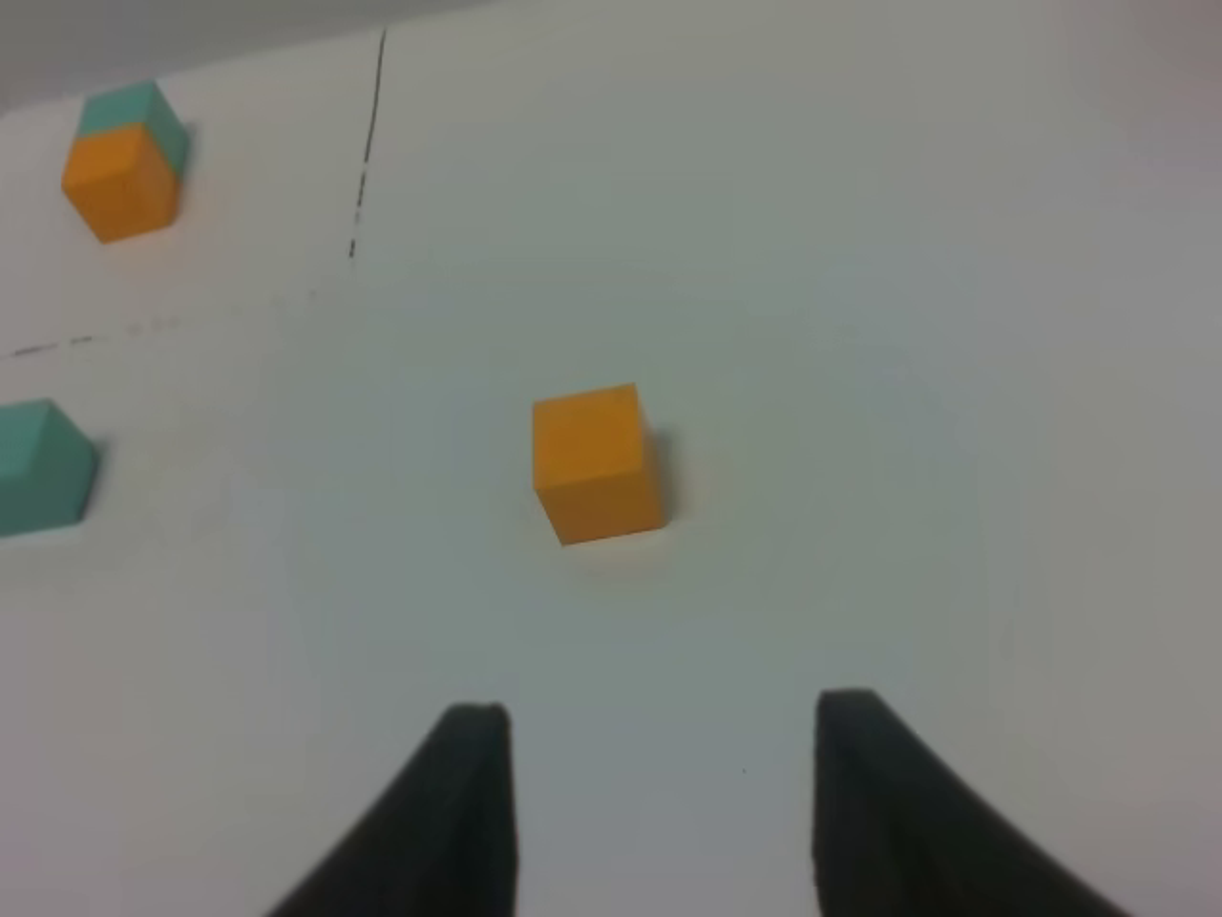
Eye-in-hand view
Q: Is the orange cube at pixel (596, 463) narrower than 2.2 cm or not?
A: No
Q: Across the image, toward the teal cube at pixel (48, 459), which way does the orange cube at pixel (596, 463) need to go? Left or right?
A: Left
